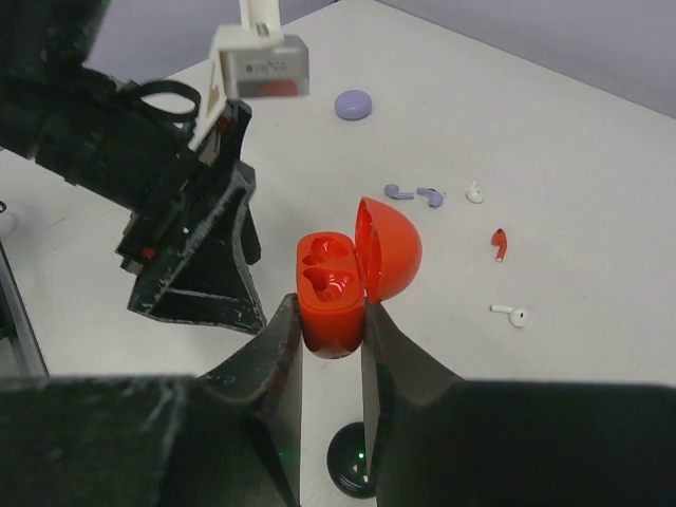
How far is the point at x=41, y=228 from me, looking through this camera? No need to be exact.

47 centimeters

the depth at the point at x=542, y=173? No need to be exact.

45 centimeters

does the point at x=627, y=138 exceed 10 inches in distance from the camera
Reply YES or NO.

YES

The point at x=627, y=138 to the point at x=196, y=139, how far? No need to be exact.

50 centimeters

